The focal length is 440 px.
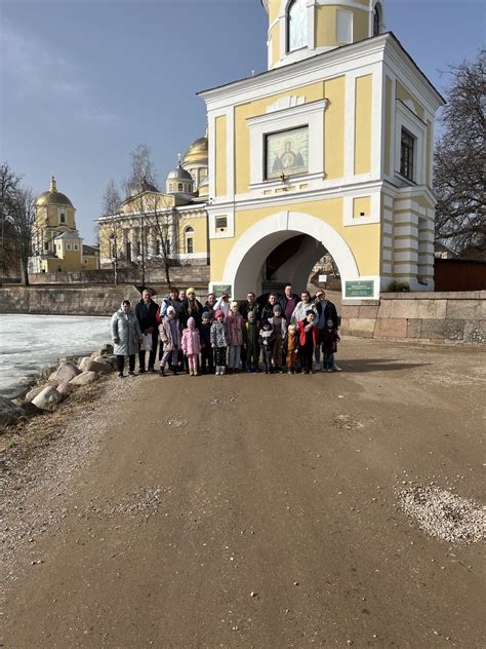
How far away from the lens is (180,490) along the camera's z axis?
3.77 metres

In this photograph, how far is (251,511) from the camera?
339 cm

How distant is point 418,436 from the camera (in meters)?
4.80

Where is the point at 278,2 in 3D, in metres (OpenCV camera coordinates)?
(1.26, -11.41, 15.79)

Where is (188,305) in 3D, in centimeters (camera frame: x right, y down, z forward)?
(-109, -38, 881)

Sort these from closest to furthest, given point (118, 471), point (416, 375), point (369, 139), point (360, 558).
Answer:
point (360, 558) → point (118, 471) → point (416, 375) → point (369, 139)

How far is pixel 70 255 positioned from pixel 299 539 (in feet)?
236

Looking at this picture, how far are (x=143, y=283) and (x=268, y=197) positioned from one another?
27664mm

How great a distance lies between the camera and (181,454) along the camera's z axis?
4.54 m

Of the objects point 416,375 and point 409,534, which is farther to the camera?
point 416,375

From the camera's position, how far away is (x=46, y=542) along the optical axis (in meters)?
3.07

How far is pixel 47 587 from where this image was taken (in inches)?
102

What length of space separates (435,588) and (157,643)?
155 centimetres

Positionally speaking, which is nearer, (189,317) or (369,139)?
(189,317)

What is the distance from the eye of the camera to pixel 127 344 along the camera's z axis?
8.52m

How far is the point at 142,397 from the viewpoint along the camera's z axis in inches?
273

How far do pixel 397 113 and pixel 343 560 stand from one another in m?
13.9

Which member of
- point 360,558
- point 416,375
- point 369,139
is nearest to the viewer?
point 360,558

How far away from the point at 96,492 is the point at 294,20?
55.7 feet

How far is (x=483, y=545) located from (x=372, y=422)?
2.43 m

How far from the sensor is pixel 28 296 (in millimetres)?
35531

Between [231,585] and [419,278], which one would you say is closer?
[231,585]

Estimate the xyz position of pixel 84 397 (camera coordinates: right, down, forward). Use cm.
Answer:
(-256, 118, 718)
